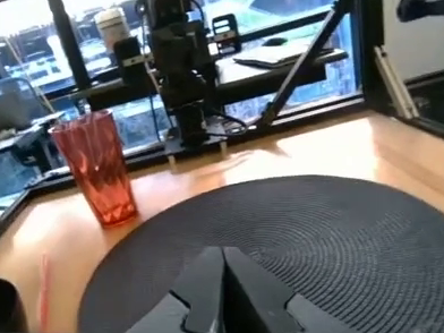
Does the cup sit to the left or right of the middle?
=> left
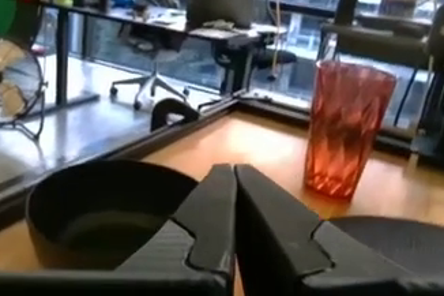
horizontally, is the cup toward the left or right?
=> right
